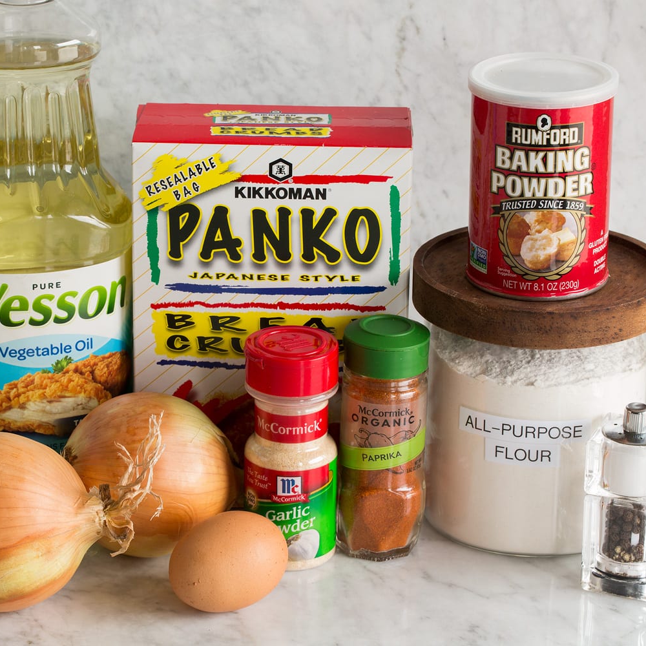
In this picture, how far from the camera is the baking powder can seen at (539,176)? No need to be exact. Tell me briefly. It's roughly 0.76 m from the lens.
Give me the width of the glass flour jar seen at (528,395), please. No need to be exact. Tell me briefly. 0.10 m
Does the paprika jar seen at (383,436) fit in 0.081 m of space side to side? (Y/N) Y
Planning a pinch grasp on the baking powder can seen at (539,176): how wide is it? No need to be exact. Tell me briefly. I'd estimate 0.06 m.
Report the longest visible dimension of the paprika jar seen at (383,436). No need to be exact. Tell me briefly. It's about 0.11 m long.
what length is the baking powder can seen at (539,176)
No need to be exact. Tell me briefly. I'd guess 0.11 m.
